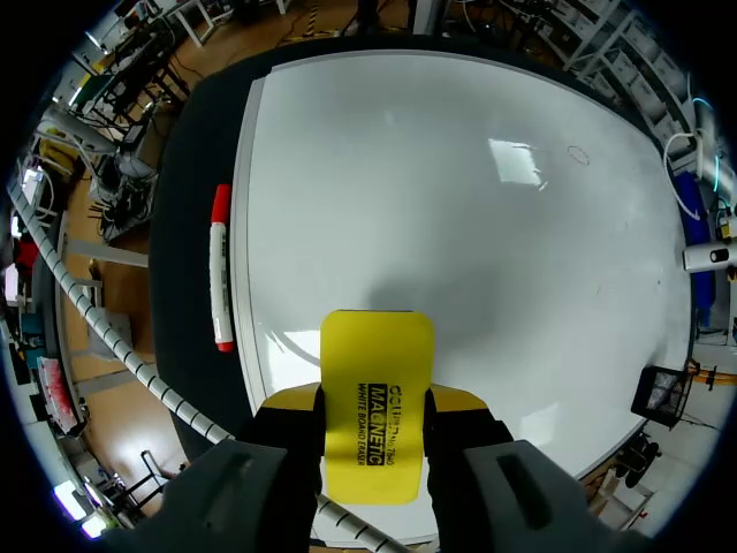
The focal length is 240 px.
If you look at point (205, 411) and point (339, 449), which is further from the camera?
point (205, 411)

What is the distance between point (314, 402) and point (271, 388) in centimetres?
11.2

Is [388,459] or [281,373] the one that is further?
[281,373]

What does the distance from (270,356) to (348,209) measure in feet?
0.421

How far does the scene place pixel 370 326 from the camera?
3.76 inches

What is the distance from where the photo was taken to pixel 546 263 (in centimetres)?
17.6

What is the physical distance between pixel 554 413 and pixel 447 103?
32.8 cm

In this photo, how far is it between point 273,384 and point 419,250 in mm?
153

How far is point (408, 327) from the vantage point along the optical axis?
0.096m

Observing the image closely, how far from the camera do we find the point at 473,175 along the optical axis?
18.1 cm

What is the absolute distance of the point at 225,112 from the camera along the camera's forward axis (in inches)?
7.40

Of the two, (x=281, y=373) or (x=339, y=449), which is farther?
(x=281, y=373)

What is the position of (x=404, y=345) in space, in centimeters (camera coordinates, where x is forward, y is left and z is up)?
(9.5, -1.2, -2.5)

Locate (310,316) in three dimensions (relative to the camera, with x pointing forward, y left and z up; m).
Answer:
(0.172, 0.047, -0.025)

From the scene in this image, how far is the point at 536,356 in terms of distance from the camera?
0.170 metres

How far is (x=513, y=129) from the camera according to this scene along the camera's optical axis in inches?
7.29

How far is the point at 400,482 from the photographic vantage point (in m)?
0.081
